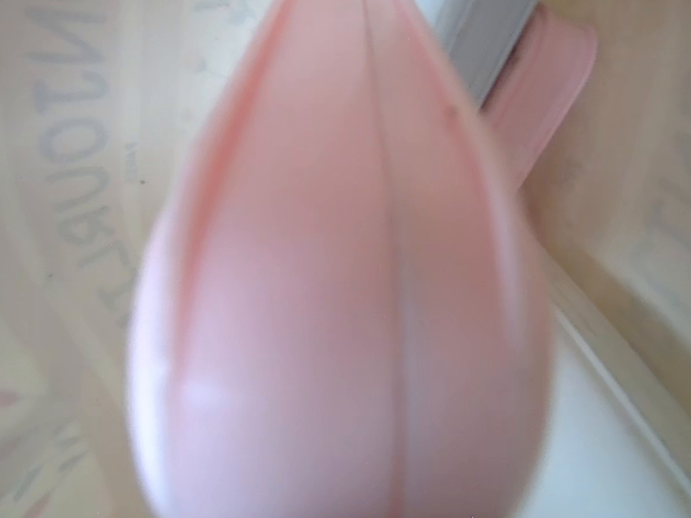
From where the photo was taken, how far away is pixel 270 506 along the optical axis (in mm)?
63

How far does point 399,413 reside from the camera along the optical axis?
0.234 ft

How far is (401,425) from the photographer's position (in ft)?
0.23

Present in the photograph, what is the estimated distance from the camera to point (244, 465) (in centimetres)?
6.2
